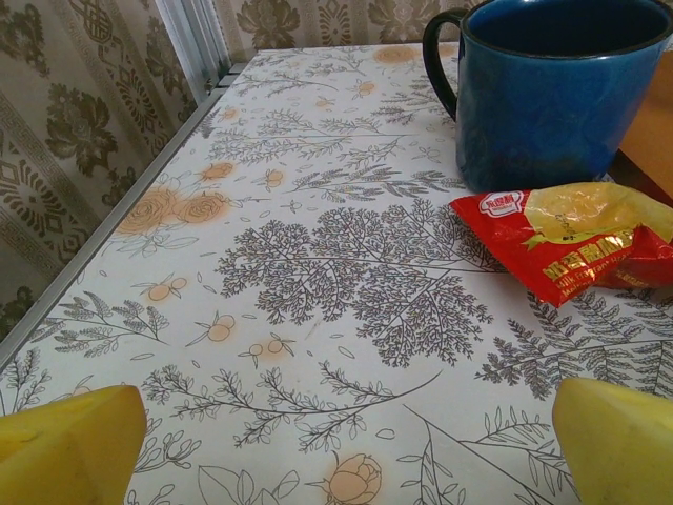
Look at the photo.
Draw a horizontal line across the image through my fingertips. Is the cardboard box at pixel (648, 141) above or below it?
Above.
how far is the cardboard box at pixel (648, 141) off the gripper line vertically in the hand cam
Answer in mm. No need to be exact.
Up by 29 mm.
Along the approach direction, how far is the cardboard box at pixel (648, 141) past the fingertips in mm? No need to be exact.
About 162 mm.
